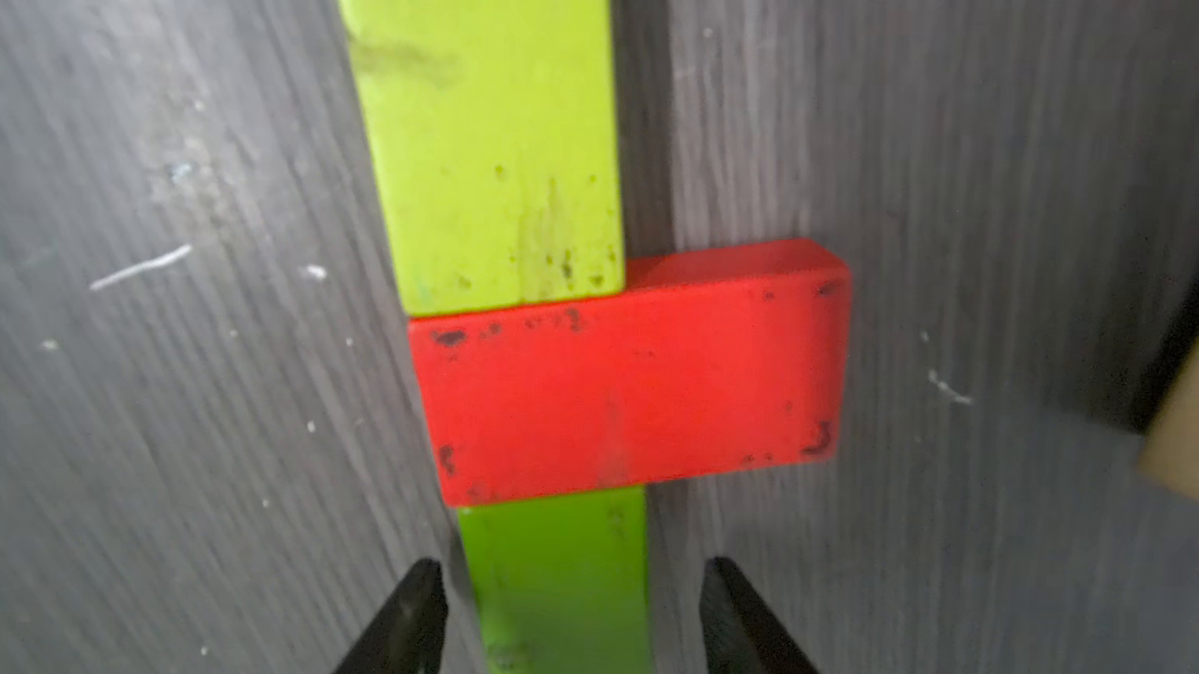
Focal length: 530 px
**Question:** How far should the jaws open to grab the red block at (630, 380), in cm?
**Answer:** 3

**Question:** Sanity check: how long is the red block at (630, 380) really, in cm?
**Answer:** 6

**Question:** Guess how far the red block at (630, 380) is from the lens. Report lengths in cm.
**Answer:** 8

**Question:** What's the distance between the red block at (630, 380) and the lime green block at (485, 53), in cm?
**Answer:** 4

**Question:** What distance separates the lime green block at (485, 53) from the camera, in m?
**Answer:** 0.06

